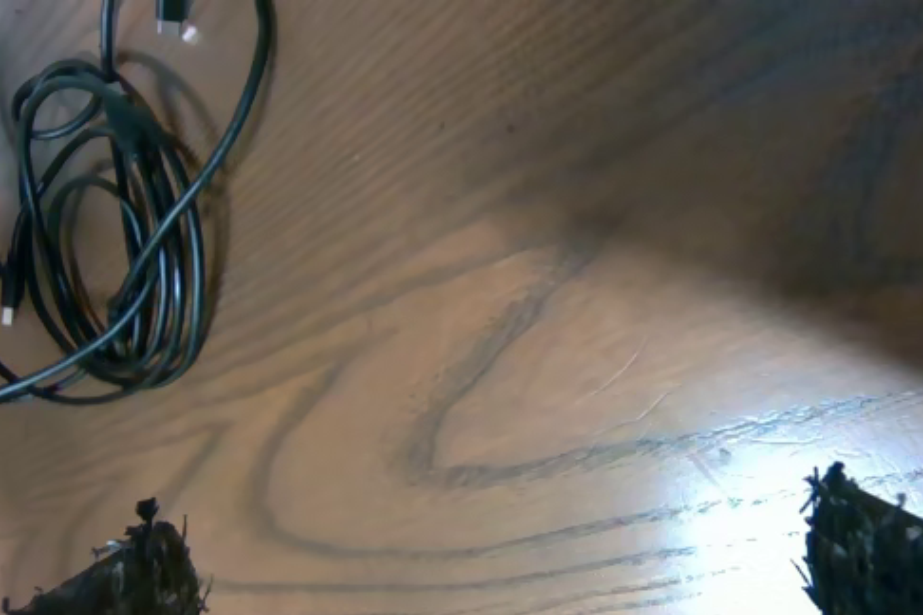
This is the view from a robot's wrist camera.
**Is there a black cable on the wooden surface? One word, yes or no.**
Yes

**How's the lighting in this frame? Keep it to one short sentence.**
It's uneven, with a bright glare at the lower right and a dark shadow at the upper right.

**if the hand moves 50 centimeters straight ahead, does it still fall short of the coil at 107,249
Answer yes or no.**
No

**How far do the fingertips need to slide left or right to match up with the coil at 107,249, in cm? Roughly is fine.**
Left by 18 centimeters

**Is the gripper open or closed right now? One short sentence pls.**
The gripper is open, with its two fingers well apart.

